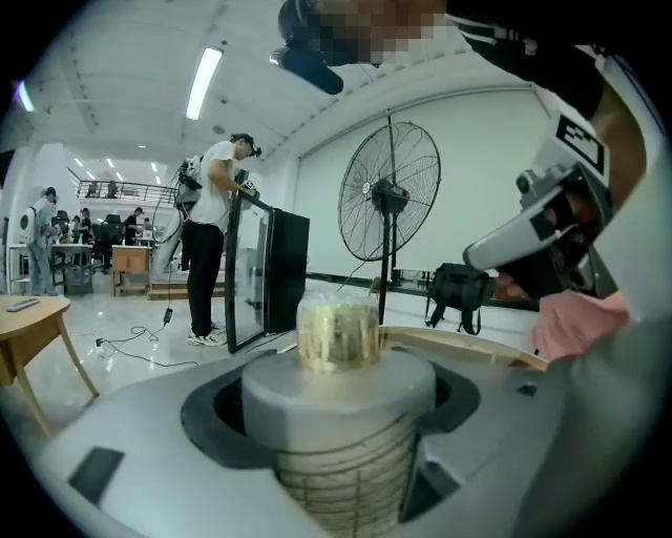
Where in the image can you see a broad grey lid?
(339, 390)

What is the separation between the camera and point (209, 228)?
0.87m

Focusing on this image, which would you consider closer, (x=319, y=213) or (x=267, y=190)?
(x=319, y=213)

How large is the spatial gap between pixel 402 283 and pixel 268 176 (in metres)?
3.39

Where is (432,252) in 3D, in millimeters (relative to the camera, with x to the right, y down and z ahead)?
(897, -149, 1319)

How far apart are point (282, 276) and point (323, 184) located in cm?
159.5

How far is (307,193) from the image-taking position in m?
2.42

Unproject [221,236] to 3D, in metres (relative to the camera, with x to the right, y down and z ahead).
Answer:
(-0.773, -0.218, 0.936)

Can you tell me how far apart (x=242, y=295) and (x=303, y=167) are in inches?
98.98

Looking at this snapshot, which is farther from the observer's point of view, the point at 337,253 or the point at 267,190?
the point at 267,190

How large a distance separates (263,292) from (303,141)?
8.171ft

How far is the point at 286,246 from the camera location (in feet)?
4.26

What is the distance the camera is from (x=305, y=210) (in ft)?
7.99

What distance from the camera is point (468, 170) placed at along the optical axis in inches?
40.68

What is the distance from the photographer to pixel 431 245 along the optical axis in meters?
1.32

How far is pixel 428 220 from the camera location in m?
1.32

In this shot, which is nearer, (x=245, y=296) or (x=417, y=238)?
(x=245, y=296)

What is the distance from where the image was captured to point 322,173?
2.18 meters
